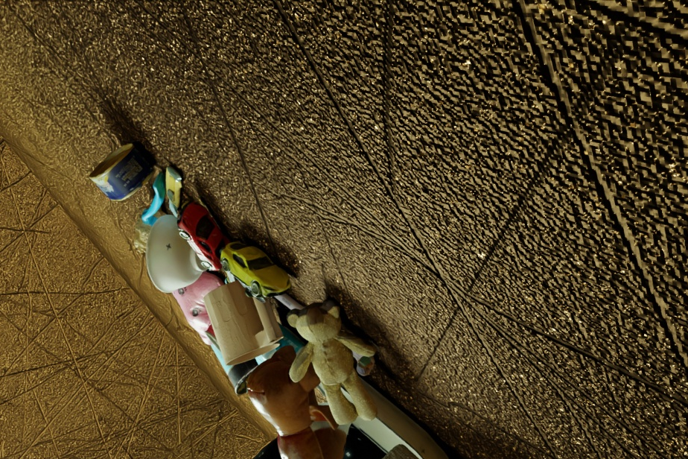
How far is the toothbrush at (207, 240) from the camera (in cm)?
100.8
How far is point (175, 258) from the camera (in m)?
0.99
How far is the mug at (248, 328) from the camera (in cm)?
97.0
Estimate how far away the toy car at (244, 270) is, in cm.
89.6
